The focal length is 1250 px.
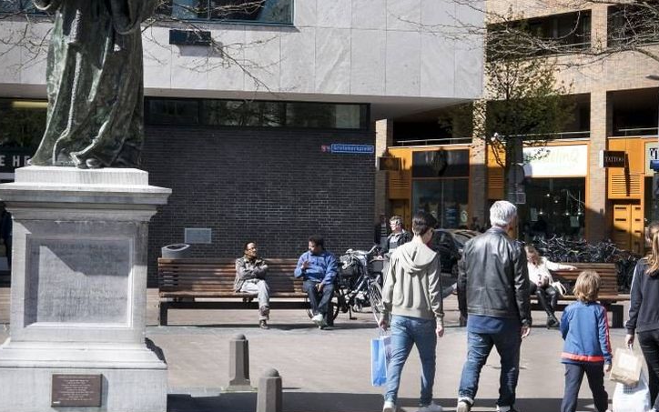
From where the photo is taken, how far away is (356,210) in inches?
1146

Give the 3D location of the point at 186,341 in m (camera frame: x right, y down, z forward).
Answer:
(-1.85, 1.75, 16.29)

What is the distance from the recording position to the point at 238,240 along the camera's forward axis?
2857cm

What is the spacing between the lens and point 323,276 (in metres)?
18.8

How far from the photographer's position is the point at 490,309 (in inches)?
387

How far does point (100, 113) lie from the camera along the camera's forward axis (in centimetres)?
951

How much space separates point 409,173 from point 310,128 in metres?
27.0

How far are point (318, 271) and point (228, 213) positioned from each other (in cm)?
996

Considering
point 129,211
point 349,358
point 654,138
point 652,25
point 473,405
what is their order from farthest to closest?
1. point 654,138
2. point 652,25
3. point 349,358
4. point 473,405
5. point 129,211

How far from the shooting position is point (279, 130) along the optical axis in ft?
94.7

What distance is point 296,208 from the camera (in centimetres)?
2882

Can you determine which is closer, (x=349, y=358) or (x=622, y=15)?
(x=349, y=358)

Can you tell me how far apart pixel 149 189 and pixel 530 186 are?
134 ft

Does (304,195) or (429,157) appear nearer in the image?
(304,195)

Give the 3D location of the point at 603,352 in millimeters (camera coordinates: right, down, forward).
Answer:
(2117, 1131, 9596)

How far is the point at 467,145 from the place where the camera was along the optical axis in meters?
52.1

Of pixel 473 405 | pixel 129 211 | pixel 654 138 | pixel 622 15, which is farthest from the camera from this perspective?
pixel 654 138

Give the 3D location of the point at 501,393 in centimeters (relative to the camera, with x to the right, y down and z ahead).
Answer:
(139, 151, 1003)

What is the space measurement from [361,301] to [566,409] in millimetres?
11428

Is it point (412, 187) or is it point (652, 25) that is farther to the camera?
point (412, 187)

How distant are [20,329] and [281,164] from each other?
19.8 m

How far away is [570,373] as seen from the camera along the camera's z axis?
955 centimetres

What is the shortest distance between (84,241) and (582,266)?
1251 centimetres
